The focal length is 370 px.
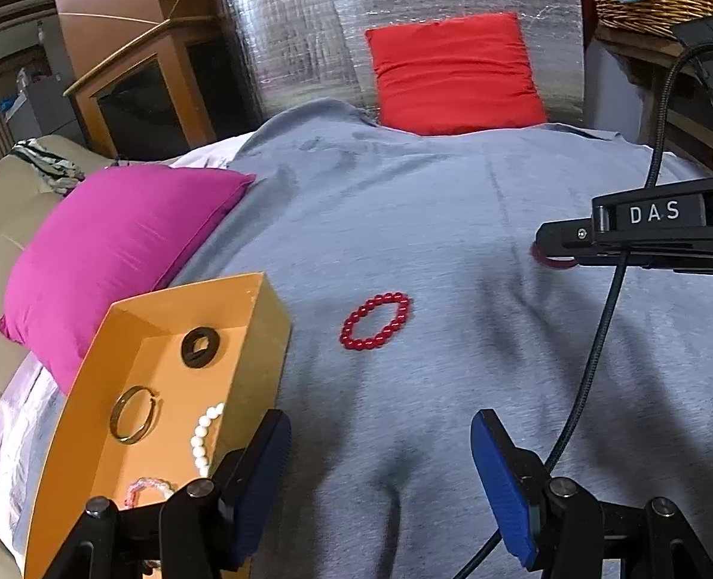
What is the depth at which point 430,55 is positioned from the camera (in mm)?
774

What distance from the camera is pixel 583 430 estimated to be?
0.192 m

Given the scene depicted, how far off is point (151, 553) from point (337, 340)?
25.9 cm

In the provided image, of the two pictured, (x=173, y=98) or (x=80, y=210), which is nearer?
(x=80, y=210)

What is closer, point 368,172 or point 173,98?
point 368,172

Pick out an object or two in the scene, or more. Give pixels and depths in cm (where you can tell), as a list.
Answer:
- red bead bracelet (376, 322)
- magenta pillow (109, 259): 37.1 cm
- grey cloth (438, 210): 43.2 cm
- gold bangle (134, 414)
- red pillow (455, 71): 75.2 cm
- black ring (200, 346)

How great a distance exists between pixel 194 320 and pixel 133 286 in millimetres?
111

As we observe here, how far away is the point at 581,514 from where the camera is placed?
0.057 metres

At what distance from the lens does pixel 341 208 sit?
49.3 cm

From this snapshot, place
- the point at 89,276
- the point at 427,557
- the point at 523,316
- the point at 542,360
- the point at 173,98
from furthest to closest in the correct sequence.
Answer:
the point at 173,98 → the point at 89,276 → the point at 523,316 → the point at 542,360 → the point at 427,557

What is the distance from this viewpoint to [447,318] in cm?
29.9

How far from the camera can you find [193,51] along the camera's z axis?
0.778m

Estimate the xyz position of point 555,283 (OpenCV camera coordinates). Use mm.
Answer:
(176, -8, 293)

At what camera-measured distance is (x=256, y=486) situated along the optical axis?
3.13 inches

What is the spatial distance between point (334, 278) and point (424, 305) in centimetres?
10.6

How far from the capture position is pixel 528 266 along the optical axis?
1.037 ft

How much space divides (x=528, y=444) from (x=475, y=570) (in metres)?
0.086

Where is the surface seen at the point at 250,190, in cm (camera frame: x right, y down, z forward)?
(-16.6, -15.6, 54.6)
